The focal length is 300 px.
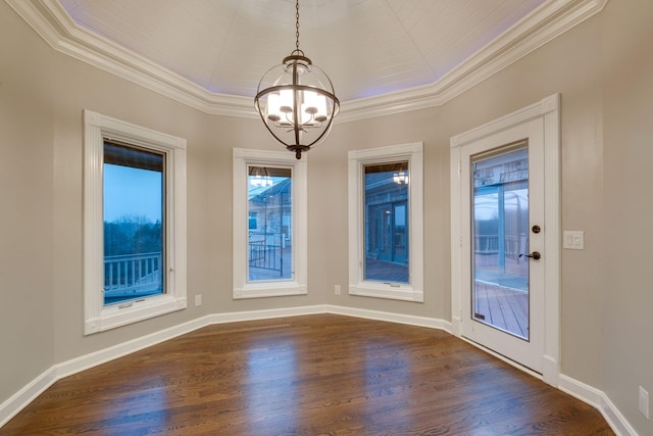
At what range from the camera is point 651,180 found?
151cm

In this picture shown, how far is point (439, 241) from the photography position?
3443mm

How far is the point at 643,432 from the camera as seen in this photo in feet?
5.13

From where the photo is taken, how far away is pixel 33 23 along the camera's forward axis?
209cm

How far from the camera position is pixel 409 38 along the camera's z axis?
2.95 m

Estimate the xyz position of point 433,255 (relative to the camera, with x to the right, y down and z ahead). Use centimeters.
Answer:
(123, 44, 349)

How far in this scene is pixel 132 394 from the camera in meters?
2.15

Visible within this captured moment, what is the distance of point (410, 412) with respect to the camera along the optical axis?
1.94 metres

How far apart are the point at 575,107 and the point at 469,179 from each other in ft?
3.49

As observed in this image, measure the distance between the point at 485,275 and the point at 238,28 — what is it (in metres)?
3.37

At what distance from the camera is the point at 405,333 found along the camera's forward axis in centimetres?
330

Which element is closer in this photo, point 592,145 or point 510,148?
point 592,145

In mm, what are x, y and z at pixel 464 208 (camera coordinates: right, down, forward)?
(1434, -95, 3123)

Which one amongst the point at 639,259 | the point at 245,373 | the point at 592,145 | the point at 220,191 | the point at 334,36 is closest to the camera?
the point at 639,259

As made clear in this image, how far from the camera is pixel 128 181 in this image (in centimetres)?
297

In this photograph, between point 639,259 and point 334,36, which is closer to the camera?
point 639,259

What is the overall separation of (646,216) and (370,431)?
188 centimetres

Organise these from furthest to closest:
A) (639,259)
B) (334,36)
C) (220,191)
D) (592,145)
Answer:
(220,191)
(334,36)
(592,145)
(639,259)

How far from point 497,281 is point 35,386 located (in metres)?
3.75

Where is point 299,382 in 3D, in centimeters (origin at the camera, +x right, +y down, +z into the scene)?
(-21, 126, 231)

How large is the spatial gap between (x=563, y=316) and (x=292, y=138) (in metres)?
3.18

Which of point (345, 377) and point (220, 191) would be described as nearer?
point (345, 377)

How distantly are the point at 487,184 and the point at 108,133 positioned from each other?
140 inches
